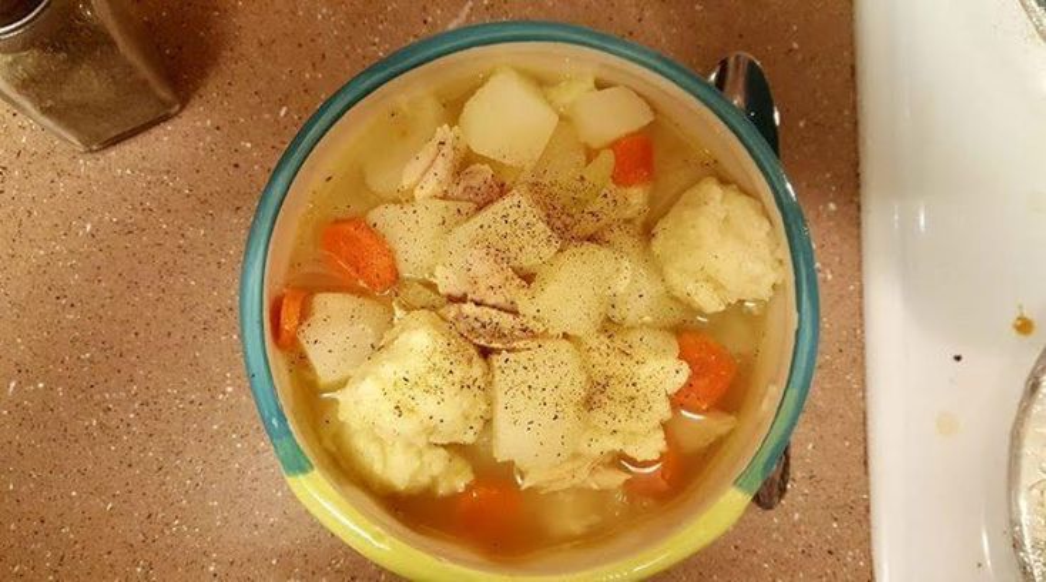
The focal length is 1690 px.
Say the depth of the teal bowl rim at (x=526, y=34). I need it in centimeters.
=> 48.3 centimeters.
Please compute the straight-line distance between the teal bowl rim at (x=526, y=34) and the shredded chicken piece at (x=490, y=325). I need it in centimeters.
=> 8.4 centimeters.
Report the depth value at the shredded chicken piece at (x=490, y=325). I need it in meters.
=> 0.484 meters.
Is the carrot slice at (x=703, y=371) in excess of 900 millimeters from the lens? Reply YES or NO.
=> NO.
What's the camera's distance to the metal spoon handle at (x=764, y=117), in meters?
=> 0.536 meters.
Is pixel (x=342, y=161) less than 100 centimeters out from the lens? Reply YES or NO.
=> YES.
